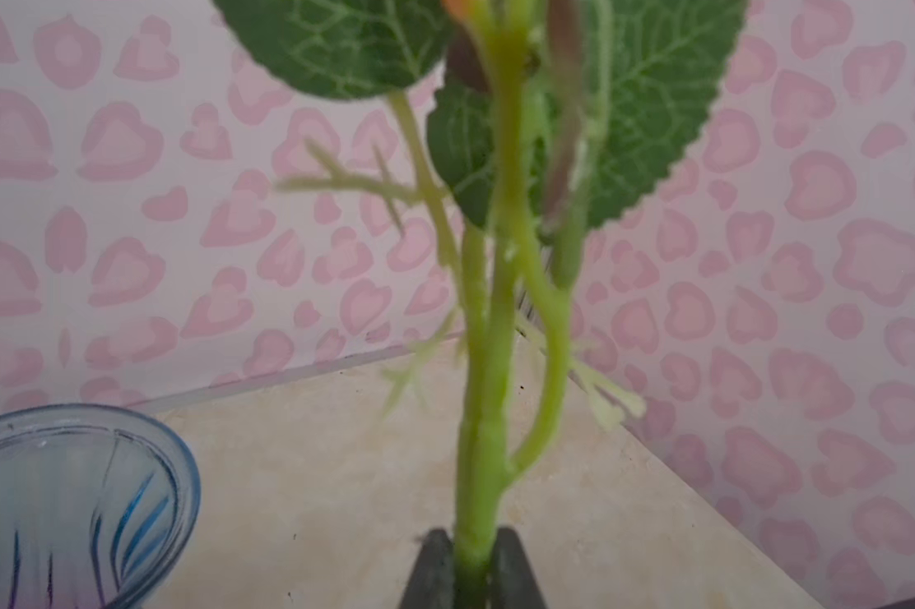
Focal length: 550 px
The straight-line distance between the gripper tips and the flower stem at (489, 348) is 1.5 in.
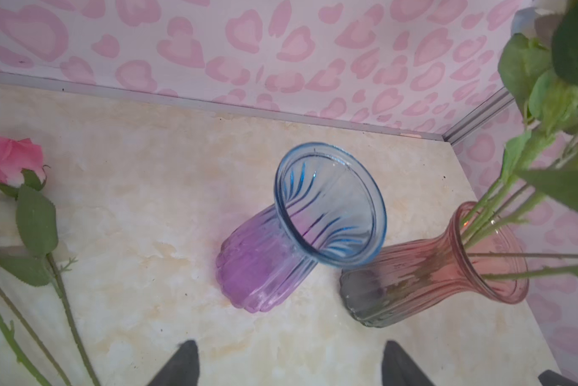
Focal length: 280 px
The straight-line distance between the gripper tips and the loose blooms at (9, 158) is 14.3 in.
